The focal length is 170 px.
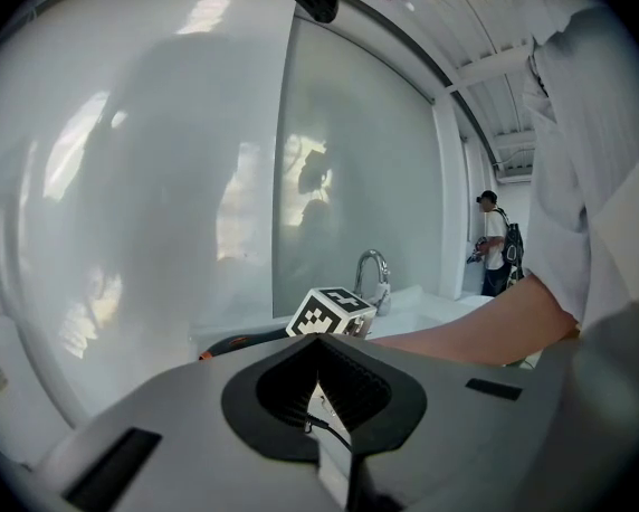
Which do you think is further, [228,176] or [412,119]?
[412,119]

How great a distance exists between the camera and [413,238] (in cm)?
111.6

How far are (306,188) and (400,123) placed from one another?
3.228 ft

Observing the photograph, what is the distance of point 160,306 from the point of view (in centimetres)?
33.7

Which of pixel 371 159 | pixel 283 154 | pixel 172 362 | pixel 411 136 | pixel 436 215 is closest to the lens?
pixel 172 362

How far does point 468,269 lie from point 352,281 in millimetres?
2194

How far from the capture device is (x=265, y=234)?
0.47 m

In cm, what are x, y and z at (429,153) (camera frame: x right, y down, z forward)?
(97.0, -89.2, 119.4)

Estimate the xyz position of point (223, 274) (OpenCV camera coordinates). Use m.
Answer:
(-0.260, 0.051, 0.420)

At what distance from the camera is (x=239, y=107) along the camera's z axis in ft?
1.23

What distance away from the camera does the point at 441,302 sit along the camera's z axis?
0.77 meters

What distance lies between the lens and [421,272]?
1227 millimetres

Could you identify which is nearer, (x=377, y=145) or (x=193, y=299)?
(x=193, y=299)

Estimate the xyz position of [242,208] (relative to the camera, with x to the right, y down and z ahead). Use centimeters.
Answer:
(-20.9, -13.1, 42.7)

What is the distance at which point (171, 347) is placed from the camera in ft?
1.16

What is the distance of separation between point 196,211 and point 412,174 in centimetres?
130.1

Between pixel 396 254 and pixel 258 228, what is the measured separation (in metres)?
0.87

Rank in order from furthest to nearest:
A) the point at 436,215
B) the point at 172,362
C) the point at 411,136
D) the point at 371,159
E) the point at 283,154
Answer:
the point at 436,215 > the point at 411,136 > the point at 371,159 > the point at 283,154 > the point at 172,362

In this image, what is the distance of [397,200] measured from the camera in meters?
0.98

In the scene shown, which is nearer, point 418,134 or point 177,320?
point 177,320

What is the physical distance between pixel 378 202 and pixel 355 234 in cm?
24.8

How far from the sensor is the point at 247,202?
0.43 metres

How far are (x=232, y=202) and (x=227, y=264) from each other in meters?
0.17
